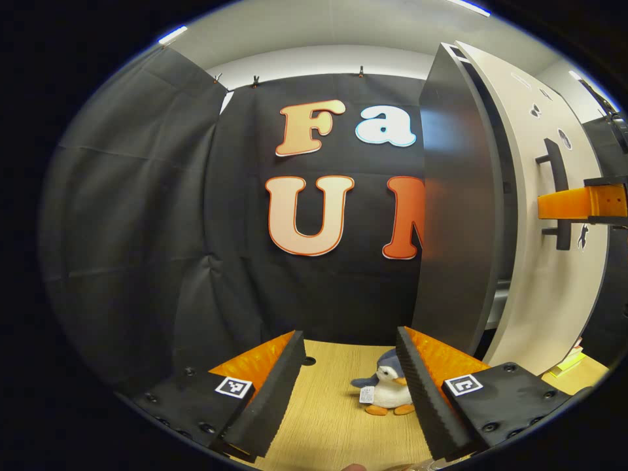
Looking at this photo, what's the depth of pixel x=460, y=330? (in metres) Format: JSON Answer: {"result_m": 0.222}
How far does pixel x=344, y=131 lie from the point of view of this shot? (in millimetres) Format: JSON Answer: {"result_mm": 724}
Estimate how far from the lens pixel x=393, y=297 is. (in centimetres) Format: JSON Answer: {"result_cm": 64.8}
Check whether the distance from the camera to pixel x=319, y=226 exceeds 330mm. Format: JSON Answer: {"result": true}
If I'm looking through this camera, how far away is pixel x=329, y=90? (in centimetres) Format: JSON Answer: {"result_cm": 75.6}
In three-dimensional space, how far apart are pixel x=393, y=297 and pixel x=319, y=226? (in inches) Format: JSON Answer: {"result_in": 15.0}
